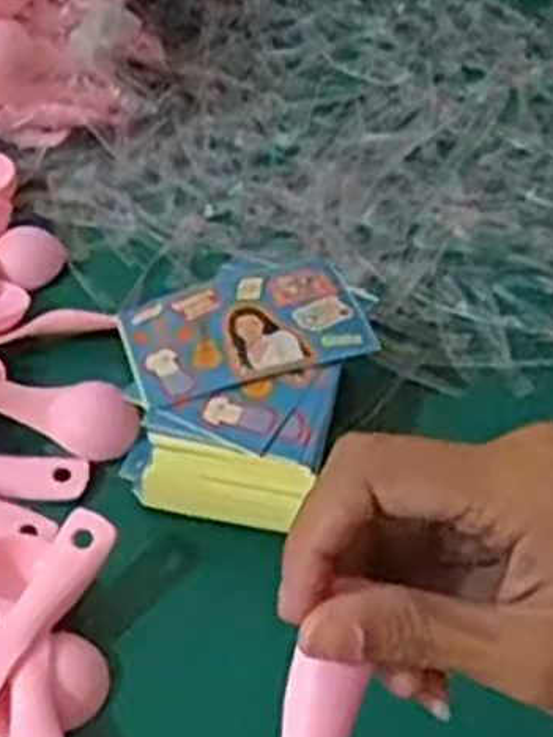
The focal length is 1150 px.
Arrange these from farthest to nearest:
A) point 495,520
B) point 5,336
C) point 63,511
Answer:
1. point 5,336
2. point 63,511
3. point 495,520

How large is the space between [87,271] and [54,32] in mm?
122

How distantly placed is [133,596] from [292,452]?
0.260 feet

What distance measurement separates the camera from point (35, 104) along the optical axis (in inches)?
22.96

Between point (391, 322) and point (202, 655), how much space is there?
6.74 inches

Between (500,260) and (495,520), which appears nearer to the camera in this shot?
(495,520)

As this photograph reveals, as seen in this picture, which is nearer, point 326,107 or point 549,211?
point 549,211

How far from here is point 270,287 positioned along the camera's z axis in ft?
1.535

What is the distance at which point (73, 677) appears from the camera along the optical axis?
1.255ft

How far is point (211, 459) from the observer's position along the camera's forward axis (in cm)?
41.5

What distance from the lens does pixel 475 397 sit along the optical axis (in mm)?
477

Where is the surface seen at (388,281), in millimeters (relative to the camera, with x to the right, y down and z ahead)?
(48, -37, 513)

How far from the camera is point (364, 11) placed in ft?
2.136

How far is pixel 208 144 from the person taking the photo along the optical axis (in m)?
0.580

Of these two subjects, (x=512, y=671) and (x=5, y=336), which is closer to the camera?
(x=512, y=671)

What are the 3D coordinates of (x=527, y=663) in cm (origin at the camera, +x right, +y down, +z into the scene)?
(5.4, 6.4, 25.4)

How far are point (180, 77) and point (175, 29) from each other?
38 millimetres

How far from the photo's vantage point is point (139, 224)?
54.7 cm

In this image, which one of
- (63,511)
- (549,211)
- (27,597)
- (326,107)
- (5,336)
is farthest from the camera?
(326,107)

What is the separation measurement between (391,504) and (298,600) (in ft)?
0.102

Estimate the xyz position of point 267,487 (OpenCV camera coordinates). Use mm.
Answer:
(-4, 43, 414)

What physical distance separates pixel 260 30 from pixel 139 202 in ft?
0.483

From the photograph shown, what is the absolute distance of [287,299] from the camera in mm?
461
